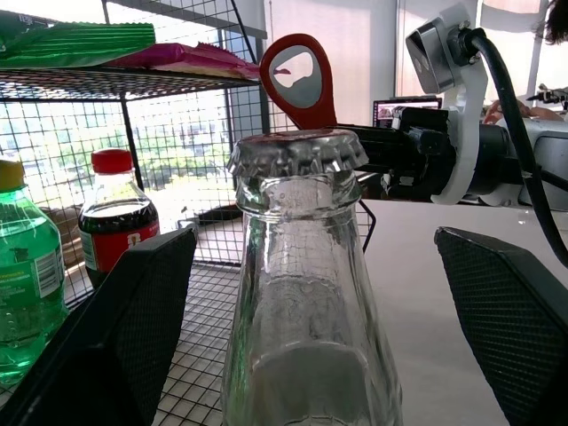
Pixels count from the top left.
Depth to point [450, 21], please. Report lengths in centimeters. 17.4 centimeters.
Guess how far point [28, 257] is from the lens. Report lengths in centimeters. 23.0 centimeters.
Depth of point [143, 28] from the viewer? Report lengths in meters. 0.164 meters.
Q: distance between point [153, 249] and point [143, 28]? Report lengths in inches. 5.3 inches.
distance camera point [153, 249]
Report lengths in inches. 3.0 inches.
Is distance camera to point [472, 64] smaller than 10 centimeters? No.
